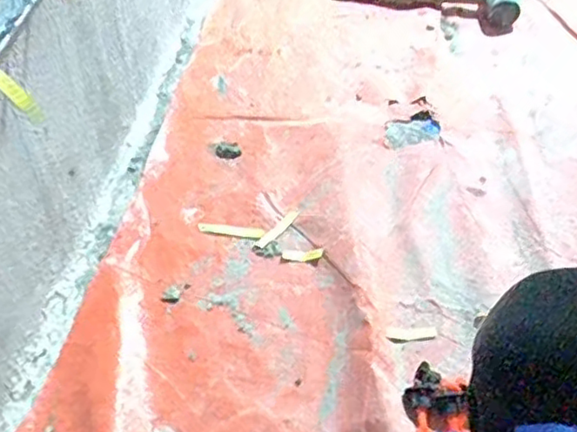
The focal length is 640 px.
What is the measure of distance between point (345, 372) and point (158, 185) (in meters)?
0.36

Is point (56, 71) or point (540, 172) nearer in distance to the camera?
point (56, 71)

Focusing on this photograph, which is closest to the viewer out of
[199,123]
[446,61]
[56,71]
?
[56,71]

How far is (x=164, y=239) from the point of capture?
83.6 cm

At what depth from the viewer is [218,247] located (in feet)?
2.73

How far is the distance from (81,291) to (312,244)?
0.28m

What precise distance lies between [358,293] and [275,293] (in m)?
0.10

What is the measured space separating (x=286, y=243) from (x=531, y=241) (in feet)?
1.07

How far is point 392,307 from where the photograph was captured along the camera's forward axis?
0.77m

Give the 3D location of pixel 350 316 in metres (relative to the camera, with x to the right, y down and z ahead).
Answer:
(0.072, 0.116, 0.744)

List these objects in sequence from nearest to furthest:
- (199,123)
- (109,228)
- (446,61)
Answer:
(109,228) → (199,123) → (446,61)

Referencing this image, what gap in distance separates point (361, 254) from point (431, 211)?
0.422ft

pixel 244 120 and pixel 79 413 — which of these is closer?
pixel 79 413

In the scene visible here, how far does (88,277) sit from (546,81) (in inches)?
31.19

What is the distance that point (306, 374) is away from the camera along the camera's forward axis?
0.72 m

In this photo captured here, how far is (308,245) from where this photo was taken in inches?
32.20

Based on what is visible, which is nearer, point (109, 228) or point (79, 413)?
point (79, 413)

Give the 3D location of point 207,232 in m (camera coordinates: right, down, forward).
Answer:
(-0.104, 0.021, 0.844)

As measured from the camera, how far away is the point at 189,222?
85.3 cm

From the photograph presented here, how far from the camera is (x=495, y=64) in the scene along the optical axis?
1.08 meters

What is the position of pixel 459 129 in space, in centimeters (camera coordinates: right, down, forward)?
(26.1, -13.3, 96.8)

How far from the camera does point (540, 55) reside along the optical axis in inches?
43.61

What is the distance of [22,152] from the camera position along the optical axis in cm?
63.2
